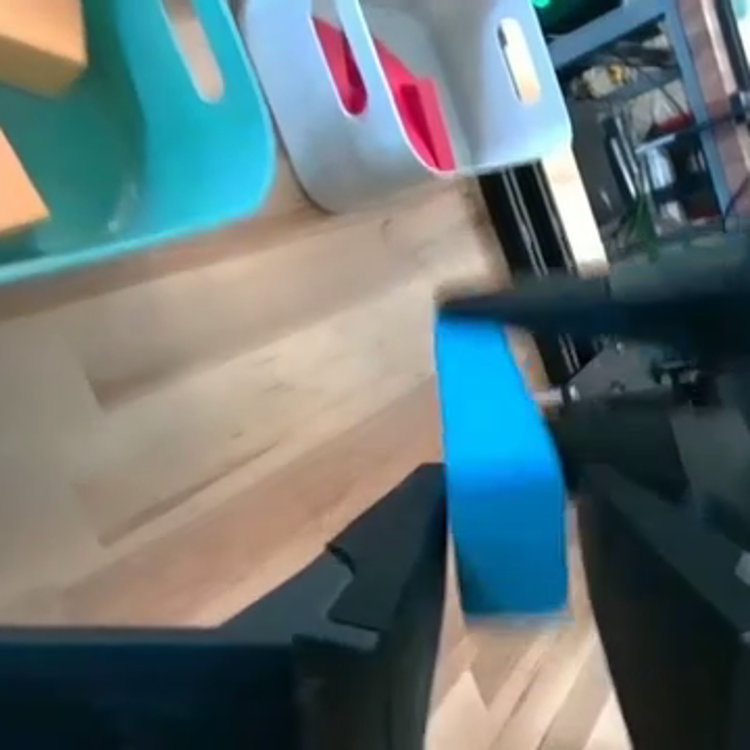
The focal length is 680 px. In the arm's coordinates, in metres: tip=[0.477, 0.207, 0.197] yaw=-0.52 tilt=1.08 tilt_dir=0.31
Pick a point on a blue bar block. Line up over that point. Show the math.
Blue bar block: pixel (490, 459)
Spot straight below the gripper: (24, 568)
Offset right in the picture: about -0.019 m (as if seen from straight overhead; perspective puts the point's pixel right of the landing spot)
Offset up in the picture: about 0.002 m
Picture right, in the arm's axes = (cos(yaw), sin(yaw)) = (cos(-0.52), sin(-0.52)) = (0.868, -0.497)
Picture up, in the arm's axes = (-sin(yaw), cos(yaw)) = (0.497, 0.868)
Move = offset right * picture right + offset up * picture up = -0.019 * (0.868, -0.497) + 0.002 * (0.497, 0.868) = (-0.015, 0.011) m
New position = tip + move = (0.477, 0.207) + (-0.015, 0.011) = (0.462, 0.218) m
Length of the move = sqrt((-0.015)^2 + 0.011^2) = 0.019 m
Lined up to begin with (within 0.02 m)? 0.019 < 0.02, so yes
